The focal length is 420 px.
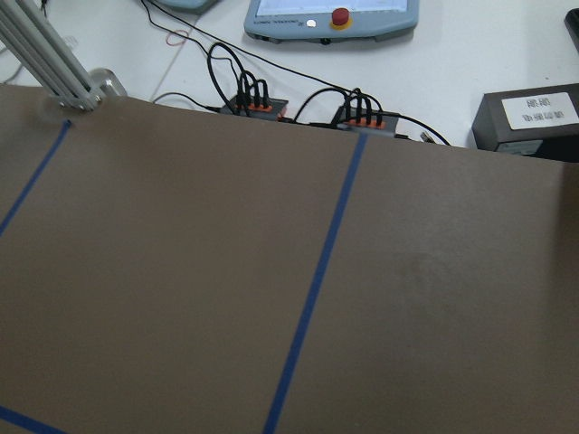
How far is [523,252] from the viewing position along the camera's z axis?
15.98 inches

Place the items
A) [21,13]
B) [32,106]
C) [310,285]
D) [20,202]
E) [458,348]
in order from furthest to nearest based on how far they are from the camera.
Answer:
1. [32,106]
2. [20,202]
3. [21,13]
4. [310,285]
5. [458,348]

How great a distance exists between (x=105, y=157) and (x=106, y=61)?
0.317 meters

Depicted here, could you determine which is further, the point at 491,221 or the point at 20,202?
the point at 20,202

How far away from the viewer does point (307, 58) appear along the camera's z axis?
67.6 centimetres

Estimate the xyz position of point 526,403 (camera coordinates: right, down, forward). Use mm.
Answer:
(200, 159, 351)

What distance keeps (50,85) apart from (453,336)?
0.572 m

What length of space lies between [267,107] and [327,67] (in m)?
0.128

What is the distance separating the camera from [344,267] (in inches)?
16.76

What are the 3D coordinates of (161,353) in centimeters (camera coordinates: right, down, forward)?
(-12.7, 13.7, 41.3)

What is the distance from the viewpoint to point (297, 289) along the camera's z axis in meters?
0.422

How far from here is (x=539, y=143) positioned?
0.476m

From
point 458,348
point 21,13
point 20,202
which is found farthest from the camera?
point 20,202

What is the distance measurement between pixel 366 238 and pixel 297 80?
33.3cm

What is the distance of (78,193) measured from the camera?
516 mm

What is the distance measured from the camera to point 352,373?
1.249 ft

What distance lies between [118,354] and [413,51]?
58.2 centimetres

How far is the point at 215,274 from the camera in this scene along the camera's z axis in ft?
1.453

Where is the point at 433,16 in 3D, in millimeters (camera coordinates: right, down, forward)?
(232, -321, 671)

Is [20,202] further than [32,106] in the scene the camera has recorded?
No

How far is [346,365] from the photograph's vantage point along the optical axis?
1.261ft

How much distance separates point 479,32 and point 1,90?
2.401 feet
